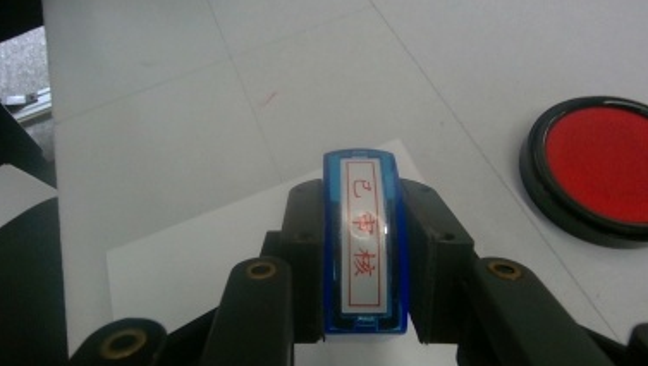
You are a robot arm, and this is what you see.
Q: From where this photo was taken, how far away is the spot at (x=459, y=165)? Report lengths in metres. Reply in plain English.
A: The spot at (x=459, y=165) sits 0.174 metres from the camera.
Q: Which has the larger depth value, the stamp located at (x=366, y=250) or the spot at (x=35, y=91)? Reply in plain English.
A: Of the stamp located at (x=366, y=250) and the spot at (x=35, y=91), the camera is farther from the spot at (x=35, y=91).
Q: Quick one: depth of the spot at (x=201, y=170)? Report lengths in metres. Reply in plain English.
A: The estimated depth of the spot at (x=201, y=170) from the camera is 0.187 metres.
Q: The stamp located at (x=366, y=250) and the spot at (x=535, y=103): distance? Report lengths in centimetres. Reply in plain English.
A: The straight-line distance between the stamp located at (x=366, y=250) and the spot at (x=535, y=103) is 14.7 centimetres.
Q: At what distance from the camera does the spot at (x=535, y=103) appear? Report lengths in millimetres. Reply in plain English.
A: The range from the camera to the spot at (x=535, y=103) is 185 millimetres.
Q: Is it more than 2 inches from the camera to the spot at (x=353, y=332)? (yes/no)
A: yes
